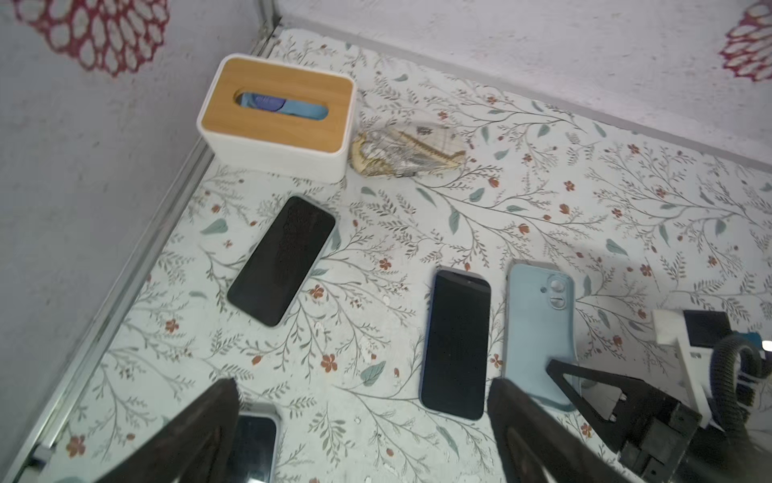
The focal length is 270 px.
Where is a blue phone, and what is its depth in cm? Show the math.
Pixel: (540, 289)
Edge pixels: (505, 336), (573, 338)
Apparent size = sqrt((573 - 505)**2 + (338 - 336)**2) = 68 px
True size ~ 8.7 cm
Depth = focal length * true size / apparent size = 270 * 8.7 / 68 = 34.5 cm
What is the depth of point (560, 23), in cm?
39.9
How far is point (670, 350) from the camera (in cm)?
33.6
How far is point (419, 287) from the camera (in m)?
0.337
